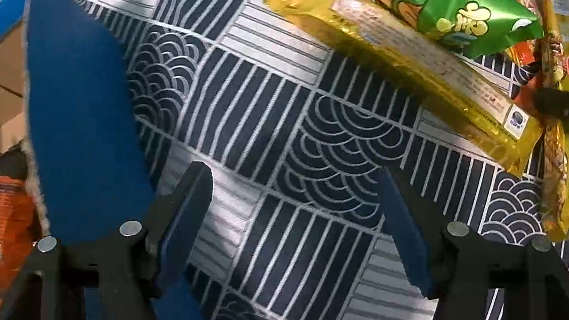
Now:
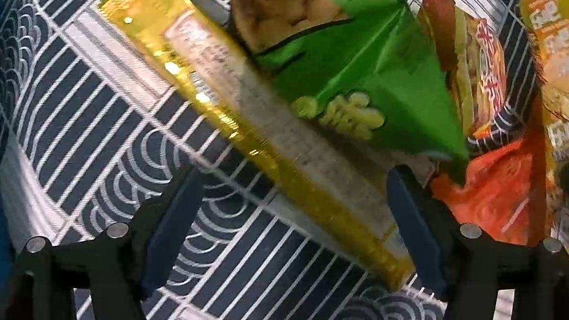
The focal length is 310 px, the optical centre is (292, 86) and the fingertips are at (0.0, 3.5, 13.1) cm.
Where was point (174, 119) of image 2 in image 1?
[335, 84]
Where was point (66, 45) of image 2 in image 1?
[226, 52]
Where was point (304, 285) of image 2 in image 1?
[458, 189]
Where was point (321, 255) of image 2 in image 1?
[462, 160]
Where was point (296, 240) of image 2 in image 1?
[443, 152]
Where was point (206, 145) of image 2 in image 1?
[363, 96]
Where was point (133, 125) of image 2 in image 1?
[304, 97]
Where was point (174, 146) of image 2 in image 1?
[340, 104]
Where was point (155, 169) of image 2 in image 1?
[331, 125]
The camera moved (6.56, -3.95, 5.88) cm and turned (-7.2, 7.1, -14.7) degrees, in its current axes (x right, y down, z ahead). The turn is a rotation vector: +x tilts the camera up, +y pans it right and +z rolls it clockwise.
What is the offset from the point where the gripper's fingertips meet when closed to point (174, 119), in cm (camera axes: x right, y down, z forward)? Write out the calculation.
Same point in image 1: (335, 84)
Lens distortion: small
Corrected for the turn = (335, 84) rotated by (7.2, -7.1, 14.7) degrees = (301, 51)
Disparity in x = 301 − 174 = 127 px
Pixels from centre = 301 − 292 = 9 px
Depth = (focal length × move right − pixels from centre × move ahead) ÷ disparity = (310 × 6.56 − 9 × 5.88) ÷ 127 = (2033.6 − 52.92) ÷ 127 = 1980.68 ÷ 127 = 15.6 cm
Right of the camera ≈ -6.3 cm
Down from the camera ≈ 1.8 cm
Offset = (right, down, depth) − fingertips = (-6.3, 1.8, 15.6) − (0.0, 3.5, 13.1) = (-6.3, -1.7, 2.5) cm
Would closing now pinch that exact spot? no
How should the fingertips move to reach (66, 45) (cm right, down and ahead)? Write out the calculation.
Same point in image 1: (226, 52)
Lens distortion: too large to triangulate
Depth by eye ≈ 13.7 cm
Right of the camera ≈ -12.5 cm
Down from the camera ≈ -2.3 cm
Offset = (right, down, depth) − fingertips = (-12.5, -2.3, 13.7) − (0.0, 3.5, 13.1) = (-12.5, -5.8, 0.6) cm
Would closing now pinch that exact spot? no
